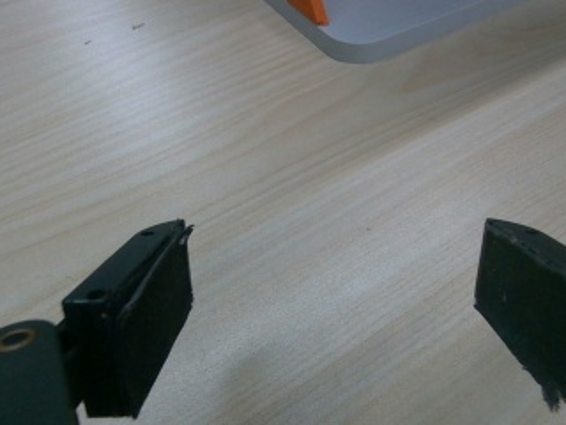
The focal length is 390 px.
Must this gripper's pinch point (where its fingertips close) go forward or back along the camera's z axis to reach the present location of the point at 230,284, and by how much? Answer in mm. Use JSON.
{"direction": "forward", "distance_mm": 23}

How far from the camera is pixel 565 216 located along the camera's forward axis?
0.464 ft

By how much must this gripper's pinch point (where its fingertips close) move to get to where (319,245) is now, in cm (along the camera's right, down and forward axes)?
(-0.2, 0.5, 3.0)

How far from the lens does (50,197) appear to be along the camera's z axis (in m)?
0.166

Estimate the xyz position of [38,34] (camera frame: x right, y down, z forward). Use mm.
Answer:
(-153, -112, 248)

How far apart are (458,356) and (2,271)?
161 mm

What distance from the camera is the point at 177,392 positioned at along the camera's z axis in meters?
0.116

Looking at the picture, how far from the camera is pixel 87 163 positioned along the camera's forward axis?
176 millimetres

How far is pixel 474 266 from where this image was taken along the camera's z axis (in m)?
0.132

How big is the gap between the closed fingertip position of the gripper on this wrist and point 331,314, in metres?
0.030

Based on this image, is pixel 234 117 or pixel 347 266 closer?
pixel 347 266

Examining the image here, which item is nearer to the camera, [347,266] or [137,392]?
[137,392]

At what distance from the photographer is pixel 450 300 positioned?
12.6 centimetres

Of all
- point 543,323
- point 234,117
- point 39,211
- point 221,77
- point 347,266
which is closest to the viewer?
point 543,323

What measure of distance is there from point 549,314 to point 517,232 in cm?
2.0

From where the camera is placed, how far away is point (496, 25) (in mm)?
221

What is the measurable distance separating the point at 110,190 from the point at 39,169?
0.038 m

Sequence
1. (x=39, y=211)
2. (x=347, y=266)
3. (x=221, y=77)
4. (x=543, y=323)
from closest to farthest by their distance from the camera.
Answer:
(x=543, y=323) < (x=347, y=266) < (x=39, y=211) < (x=221, y=77)

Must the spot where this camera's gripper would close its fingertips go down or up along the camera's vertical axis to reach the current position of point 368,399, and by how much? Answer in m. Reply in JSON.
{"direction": "down", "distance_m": 0.047}

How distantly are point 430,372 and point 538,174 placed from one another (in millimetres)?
99

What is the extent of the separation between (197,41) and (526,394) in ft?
0.763

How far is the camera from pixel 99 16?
0.256 metres

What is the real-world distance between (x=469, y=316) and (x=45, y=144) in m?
0.196

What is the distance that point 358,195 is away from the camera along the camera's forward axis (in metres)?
0.155

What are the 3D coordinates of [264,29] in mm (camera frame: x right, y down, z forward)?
(-11, -112, 234)

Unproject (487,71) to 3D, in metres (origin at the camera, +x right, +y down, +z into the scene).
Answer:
(0.108, -0.075, 0.197)

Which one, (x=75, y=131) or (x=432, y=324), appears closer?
(x=432, y=324)
